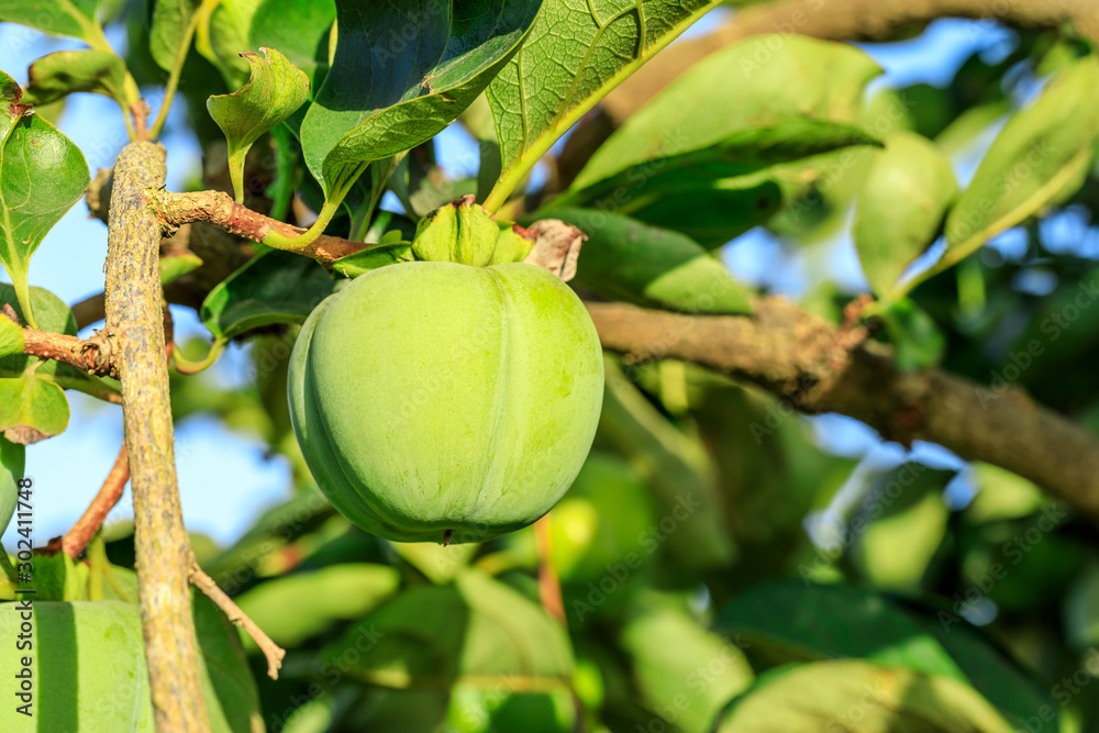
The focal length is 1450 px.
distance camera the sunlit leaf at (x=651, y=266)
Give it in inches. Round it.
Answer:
~15 in
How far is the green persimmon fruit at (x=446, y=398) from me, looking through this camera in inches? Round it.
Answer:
~11 in
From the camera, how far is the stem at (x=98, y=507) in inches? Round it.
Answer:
~13 in
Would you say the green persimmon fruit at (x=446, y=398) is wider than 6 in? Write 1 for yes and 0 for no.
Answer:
0
